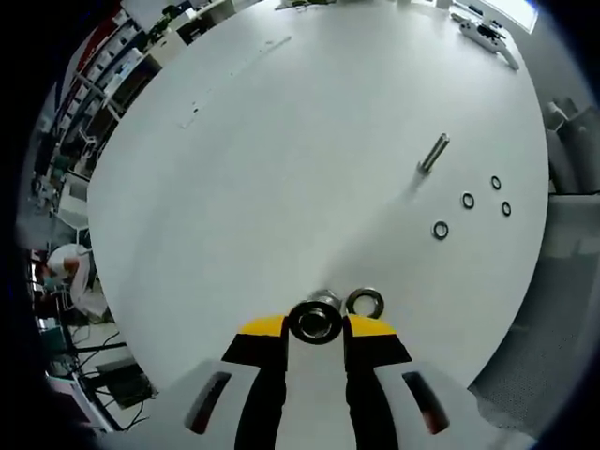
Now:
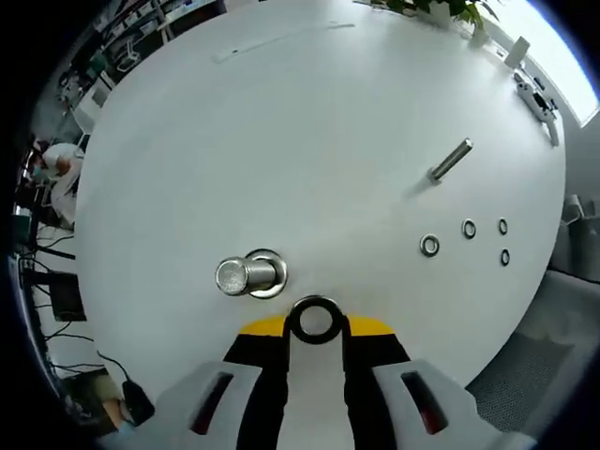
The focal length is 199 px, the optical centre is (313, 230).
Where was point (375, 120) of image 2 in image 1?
[355, 134]
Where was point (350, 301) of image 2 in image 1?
[390, 299]
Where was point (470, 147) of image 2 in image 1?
[447, 141]
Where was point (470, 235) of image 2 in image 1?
[470, 206]
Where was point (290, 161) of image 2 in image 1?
[299, 204]
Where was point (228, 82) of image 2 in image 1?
[204, 142]
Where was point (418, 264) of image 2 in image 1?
[434, 249]
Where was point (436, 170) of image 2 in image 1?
[424, 163]
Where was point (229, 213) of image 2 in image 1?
[266, 267]
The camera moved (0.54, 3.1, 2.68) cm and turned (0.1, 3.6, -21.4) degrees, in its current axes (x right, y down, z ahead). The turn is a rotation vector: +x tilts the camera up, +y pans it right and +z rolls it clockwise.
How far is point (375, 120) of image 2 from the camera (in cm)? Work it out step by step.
Match in image 1: (355, 134)
Lens distortion: too large to triangulate
Depth by eye ≈ 18.3 cm
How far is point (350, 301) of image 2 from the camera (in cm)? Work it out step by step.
Match in image 1: (390, 299)
Lens distortion: too large to triangulate
Depth by eye ≈ 14.9 cm
